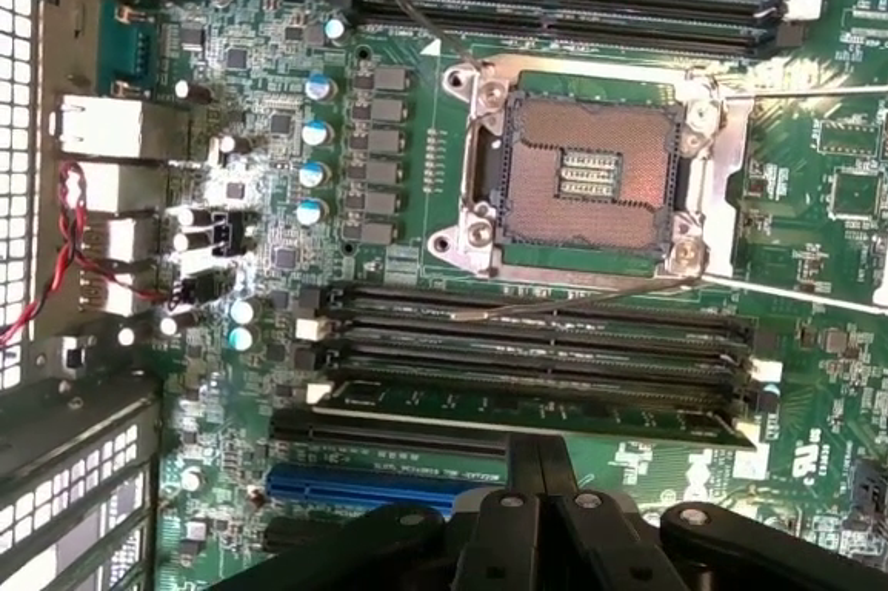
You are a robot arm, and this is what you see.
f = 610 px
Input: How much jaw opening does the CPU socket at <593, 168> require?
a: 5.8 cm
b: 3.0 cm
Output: a
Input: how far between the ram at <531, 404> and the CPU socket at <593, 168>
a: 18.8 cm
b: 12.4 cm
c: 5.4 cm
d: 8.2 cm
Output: d
